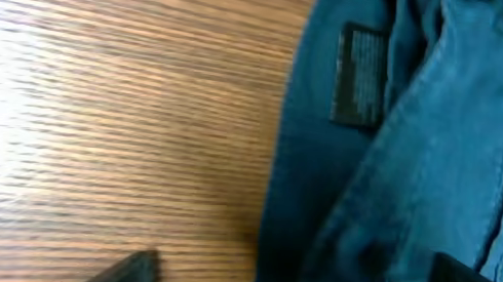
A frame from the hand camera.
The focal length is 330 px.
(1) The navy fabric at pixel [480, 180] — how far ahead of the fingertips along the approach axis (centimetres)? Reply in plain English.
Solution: Moving straight along its axis, the tool tip reaches the level of the navy fabric at pixel [480, 180] after 4.9 cm.
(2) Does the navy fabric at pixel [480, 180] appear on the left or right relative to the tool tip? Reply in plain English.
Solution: To line up with the navy fabric at pixel [480, 180], the gripper must shift right.
